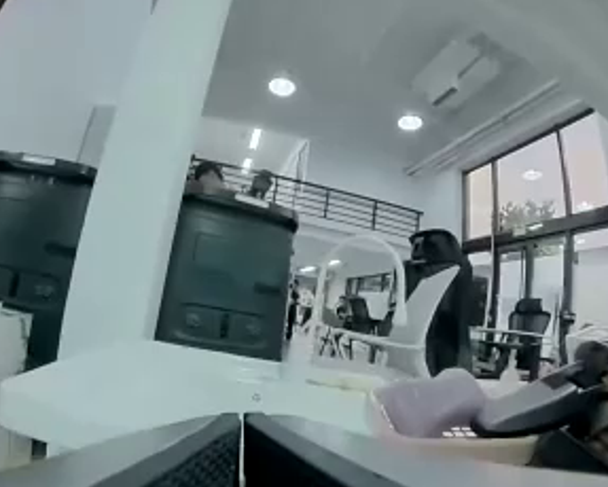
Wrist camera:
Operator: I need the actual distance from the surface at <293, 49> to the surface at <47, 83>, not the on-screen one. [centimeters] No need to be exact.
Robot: 538 cm
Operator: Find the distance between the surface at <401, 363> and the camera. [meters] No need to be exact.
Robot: 1.24 m
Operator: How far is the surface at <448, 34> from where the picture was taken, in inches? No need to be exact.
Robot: 198 in
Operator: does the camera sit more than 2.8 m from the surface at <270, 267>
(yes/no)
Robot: no
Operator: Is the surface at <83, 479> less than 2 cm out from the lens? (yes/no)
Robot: no
